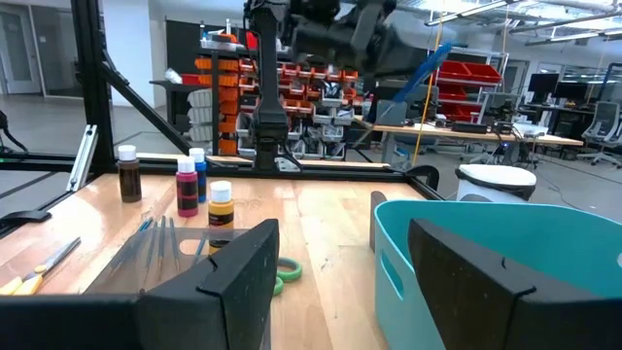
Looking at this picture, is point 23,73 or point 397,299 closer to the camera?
point 397,299

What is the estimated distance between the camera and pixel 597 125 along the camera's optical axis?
4.929 metres

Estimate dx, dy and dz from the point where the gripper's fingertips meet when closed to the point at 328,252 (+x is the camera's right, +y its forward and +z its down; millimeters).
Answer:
(13, 352, 92)

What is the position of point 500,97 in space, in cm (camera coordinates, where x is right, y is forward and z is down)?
(210.0, 349.6, -89.3)

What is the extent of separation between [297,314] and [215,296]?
305mm

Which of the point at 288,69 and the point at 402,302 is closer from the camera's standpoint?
the point at 402,302

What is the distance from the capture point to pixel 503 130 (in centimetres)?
260.2

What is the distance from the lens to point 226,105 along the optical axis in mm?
2658

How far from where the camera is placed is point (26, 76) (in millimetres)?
4740

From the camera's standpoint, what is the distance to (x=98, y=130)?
0.660 metres

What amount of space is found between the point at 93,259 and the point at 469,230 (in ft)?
1.515

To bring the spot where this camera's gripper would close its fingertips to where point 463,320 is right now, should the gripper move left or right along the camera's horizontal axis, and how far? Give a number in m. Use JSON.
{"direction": "right", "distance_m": 0.025}

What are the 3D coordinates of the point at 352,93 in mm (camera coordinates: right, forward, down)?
(303, 2433, -647)

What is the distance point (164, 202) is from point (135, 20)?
5.402m

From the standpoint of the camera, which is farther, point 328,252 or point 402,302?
point 328,252

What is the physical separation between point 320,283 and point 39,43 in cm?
644.1

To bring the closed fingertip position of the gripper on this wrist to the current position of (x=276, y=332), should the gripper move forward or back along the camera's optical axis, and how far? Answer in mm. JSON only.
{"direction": "forward", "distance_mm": 199}

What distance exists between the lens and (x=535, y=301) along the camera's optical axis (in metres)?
0.054

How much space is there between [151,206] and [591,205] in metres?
4.140

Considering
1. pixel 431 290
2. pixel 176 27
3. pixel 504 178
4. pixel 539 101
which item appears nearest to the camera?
pixel 431 290

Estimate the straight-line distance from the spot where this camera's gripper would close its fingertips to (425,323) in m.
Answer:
0.152

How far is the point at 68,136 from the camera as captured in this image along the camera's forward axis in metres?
3.372

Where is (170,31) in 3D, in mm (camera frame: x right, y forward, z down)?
(-2115, 4609, -2157)

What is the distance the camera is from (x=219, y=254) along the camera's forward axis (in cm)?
7.6

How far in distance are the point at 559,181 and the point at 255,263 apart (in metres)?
5.015

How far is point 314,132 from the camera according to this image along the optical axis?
2.461 meters

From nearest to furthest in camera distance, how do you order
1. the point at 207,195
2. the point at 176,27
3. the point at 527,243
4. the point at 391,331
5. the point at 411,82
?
the point at 391,331 < the point at 527,243 < the point at 411,82 < the point at 207,195 < the point at 176,27
